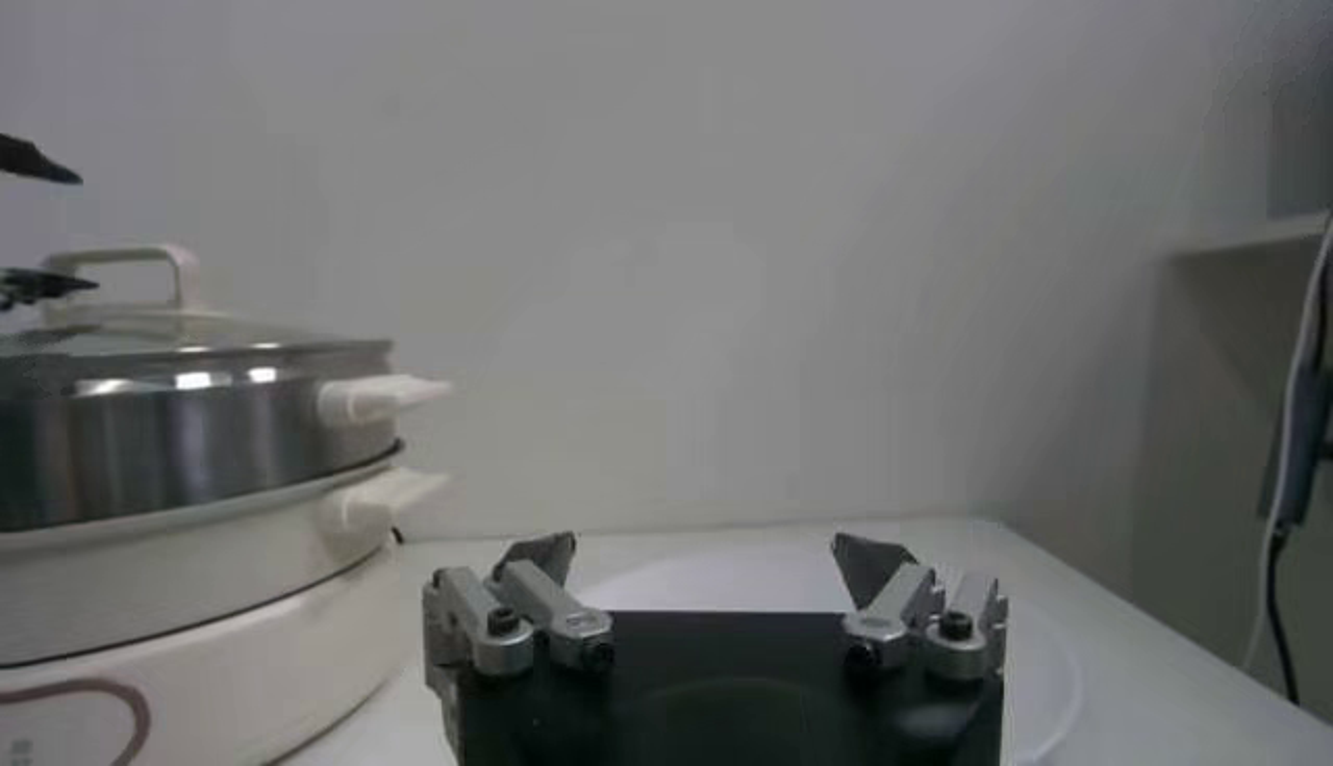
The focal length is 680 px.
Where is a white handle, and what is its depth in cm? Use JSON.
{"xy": [363, 400], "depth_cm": 36.5}
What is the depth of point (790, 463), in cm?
74.4
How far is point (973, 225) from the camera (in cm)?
72.3
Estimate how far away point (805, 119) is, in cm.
70.6
